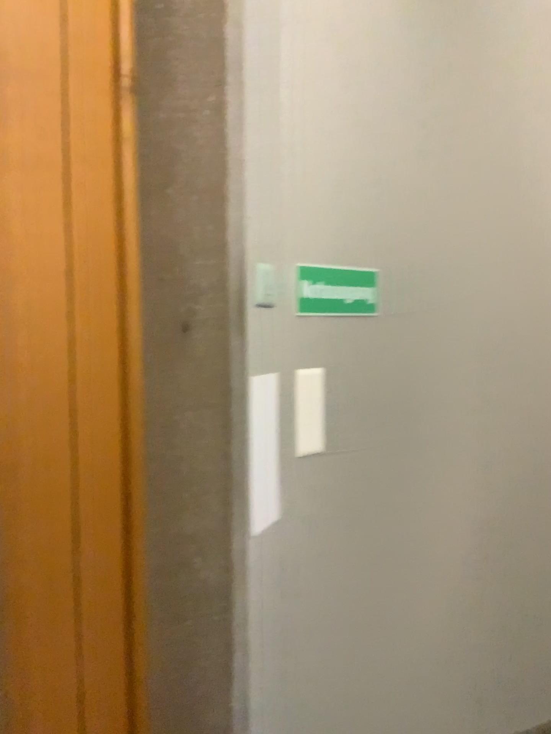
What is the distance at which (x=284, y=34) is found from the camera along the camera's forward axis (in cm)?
128

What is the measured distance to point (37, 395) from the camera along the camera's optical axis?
0.94 m

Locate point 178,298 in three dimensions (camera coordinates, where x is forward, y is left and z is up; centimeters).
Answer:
(110, 17, 11)

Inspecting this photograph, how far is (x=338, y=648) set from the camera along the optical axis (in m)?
1.61

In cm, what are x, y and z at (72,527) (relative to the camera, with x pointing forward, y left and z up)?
(101, 33, -27)

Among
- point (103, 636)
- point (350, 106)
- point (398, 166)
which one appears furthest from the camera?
point (398, 166)

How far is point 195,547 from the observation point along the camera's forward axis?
1.12 m

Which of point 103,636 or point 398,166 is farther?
point 398,166

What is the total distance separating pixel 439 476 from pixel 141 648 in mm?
1011

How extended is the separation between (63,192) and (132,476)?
1.65 feet

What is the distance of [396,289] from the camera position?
1677 mm

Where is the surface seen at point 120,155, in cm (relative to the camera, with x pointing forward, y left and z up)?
(108, 27, 36)

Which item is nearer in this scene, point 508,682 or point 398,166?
point 398,166

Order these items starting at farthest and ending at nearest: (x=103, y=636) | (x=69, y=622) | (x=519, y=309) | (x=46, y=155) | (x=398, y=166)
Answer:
(x=519, y=309), (x=398, y=166), (x=103, y=636), (x=69, y=622), (x=46, y=155)

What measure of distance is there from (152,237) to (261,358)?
1.18 ft

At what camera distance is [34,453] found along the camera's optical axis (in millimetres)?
937

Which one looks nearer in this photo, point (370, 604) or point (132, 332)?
point (132, 332)

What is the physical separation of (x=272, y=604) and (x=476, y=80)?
5.16ft

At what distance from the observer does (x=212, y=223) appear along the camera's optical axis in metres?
1.10

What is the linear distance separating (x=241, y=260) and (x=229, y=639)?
2.30 ft

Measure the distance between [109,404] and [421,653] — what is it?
1.31 m

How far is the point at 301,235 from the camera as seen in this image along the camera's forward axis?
142 cm

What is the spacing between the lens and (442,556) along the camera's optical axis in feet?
6.03
